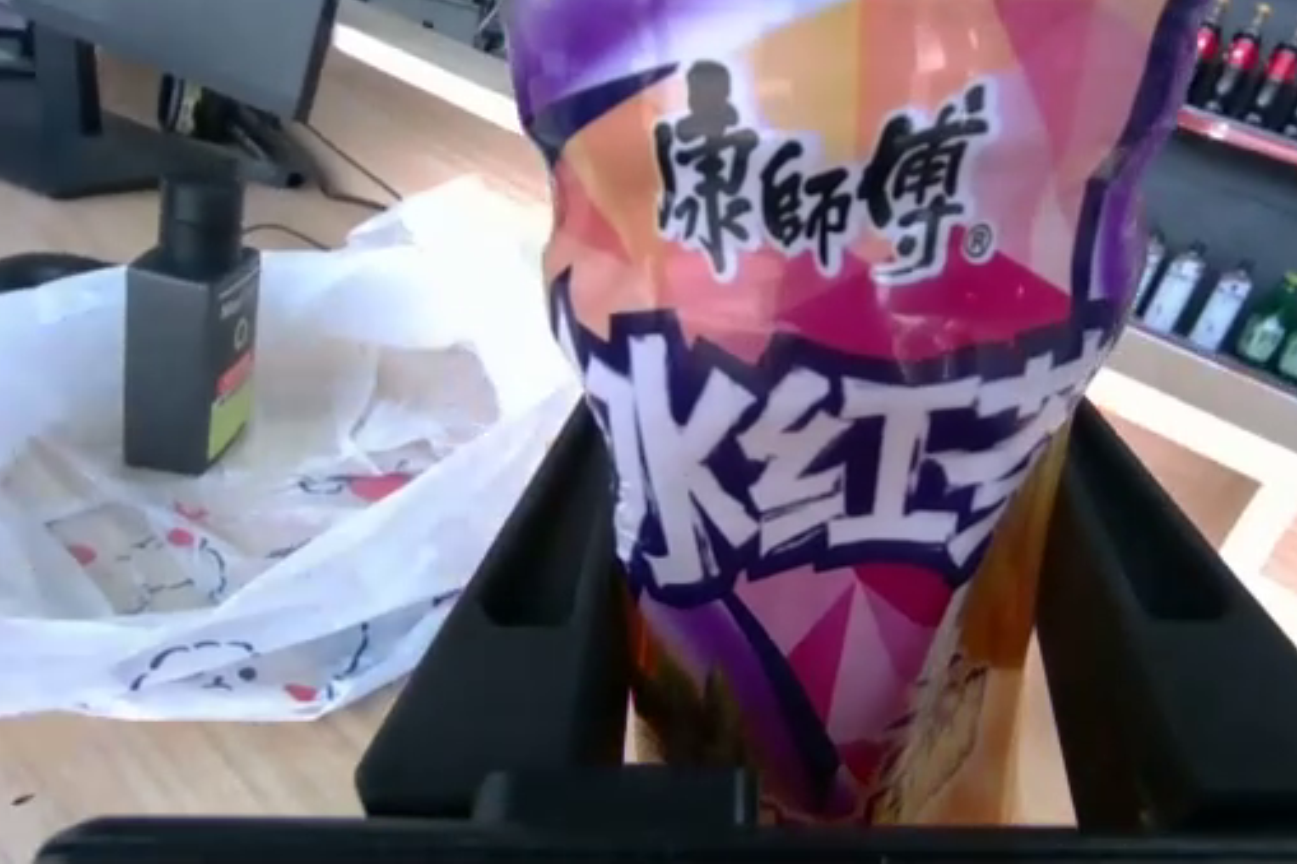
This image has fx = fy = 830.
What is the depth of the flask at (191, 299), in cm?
38.6
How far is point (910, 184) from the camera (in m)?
0.061
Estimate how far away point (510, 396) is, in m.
0.491
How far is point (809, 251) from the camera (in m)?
0.063
